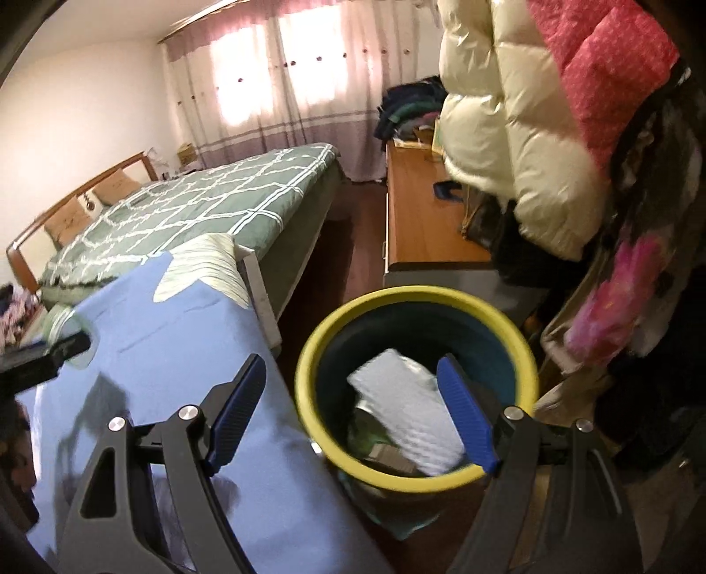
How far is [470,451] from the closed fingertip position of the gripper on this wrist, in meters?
0.072

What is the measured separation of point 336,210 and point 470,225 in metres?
1.964

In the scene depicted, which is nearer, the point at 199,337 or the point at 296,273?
the point at 199,337

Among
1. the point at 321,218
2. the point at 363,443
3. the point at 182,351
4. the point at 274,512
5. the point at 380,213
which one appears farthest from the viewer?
the point at 380,213

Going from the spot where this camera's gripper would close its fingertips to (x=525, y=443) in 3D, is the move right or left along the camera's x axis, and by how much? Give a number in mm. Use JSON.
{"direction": "right", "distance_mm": 47}

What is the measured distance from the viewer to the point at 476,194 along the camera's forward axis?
56.0cm

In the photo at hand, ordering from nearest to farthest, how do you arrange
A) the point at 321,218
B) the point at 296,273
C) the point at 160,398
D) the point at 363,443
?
the point at 160,398
the point at 363,443
the point at 296,273
the point at 321,218

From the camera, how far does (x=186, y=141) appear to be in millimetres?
2640

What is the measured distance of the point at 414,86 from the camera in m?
1.959

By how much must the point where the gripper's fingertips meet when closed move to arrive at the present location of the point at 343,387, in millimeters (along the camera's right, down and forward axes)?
(-10, 83, 189)

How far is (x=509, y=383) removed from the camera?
239 millimetres

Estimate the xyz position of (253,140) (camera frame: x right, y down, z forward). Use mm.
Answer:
(-1101, -1684, 2612)

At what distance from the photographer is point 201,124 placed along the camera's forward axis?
2.460 meters

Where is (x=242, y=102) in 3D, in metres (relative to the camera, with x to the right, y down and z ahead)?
(-1.199, -2.077, 2.327)

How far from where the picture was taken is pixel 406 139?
5.577 feet

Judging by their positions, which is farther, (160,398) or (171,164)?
(171,164)

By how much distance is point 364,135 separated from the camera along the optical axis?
2436mm

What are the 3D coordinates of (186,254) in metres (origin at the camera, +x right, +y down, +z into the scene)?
(-0.232, -0.049, 0.334)

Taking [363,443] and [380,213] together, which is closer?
[363,443]

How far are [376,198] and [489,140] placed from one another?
7.866 feet

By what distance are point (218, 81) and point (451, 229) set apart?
3188mm

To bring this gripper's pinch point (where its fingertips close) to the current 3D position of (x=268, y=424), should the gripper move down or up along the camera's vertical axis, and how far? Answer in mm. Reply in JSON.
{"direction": "down", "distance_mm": 58}

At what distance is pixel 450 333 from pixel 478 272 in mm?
305

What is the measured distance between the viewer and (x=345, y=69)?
6.713 ft

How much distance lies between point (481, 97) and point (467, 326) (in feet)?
0.906

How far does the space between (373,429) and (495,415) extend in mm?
255

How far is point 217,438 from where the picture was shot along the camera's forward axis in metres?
0.063
